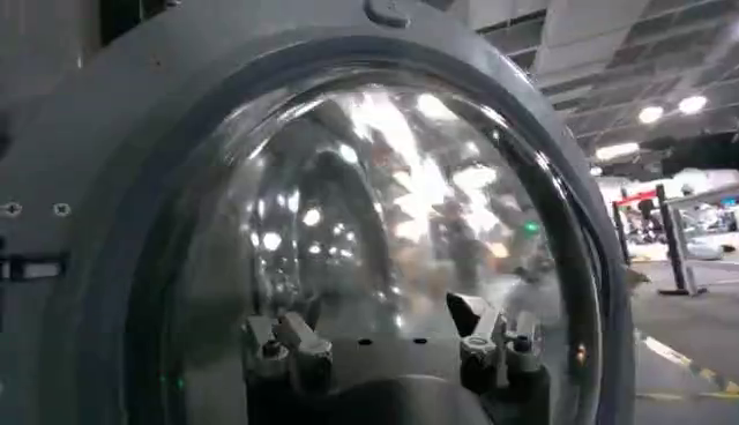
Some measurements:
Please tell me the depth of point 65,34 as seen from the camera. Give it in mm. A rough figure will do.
275mm.
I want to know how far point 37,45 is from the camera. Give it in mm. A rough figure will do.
256mm.
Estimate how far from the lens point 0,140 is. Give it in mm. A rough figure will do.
224mm.
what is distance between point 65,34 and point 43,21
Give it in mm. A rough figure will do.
15mm.
